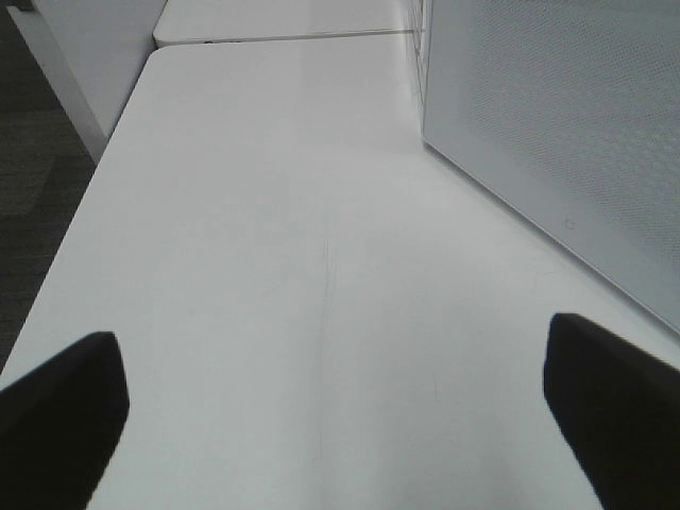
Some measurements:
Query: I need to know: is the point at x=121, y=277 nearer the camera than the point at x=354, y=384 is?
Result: No.
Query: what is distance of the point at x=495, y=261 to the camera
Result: Around 45.0cm.
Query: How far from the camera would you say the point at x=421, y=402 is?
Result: Around 37.4cm.
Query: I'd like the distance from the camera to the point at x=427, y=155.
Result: Around 54.5cm.
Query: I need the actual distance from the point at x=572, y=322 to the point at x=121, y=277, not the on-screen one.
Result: Around 43.4cm.
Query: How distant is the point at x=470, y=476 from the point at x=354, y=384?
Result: Around 9.8cm.
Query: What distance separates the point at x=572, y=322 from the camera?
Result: Around 11.2cm.
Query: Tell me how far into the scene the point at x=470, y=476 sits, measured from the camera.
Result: Around 33.9cm.
